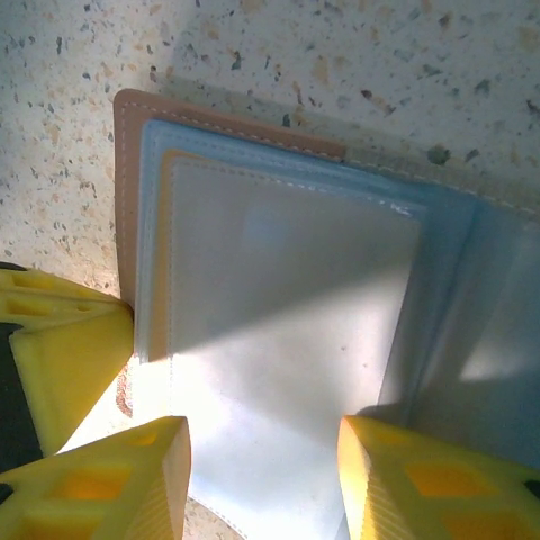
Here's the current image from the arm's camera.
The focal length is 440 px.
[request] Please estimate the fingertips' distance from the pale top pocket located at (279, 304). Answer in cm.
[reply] 2.9cm.
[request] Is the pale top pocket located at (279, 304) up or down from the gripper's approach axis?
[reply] Up.
